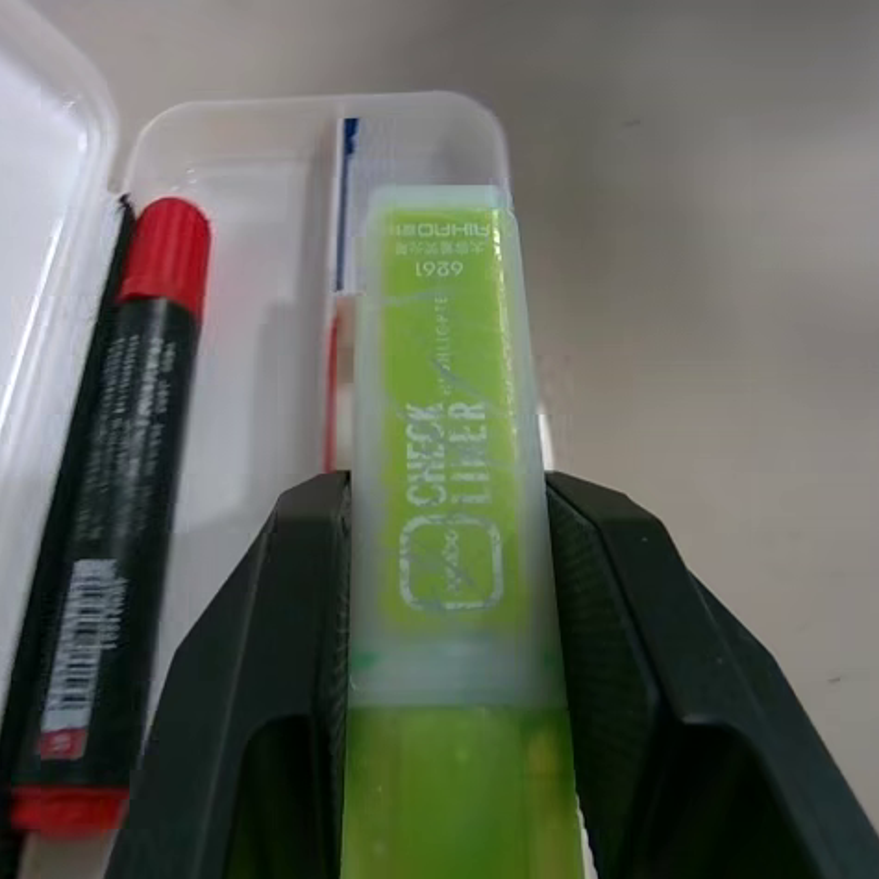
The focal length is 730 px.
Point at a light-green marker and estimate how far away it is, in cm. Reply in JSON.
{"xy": [441, 489], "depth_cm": 8.8}
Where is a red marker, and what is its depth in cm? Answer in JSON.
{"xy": [115, 539], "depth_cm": 11.9}
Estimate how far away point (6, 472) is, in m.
0.121
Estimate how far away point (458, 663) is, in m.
0.080
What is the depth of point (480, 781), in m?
0.076
